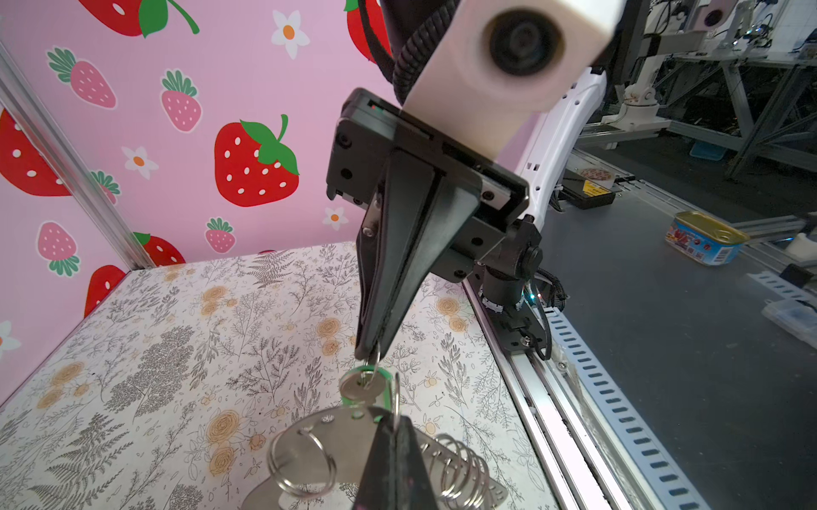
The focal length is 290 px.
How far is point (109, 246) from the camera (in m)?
0.638
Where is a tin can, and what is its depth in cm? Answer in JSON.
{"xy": [699, 236], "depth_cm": 50.5}
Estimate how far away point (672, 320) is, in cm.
42.6
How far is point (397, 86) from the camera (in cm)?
14.4
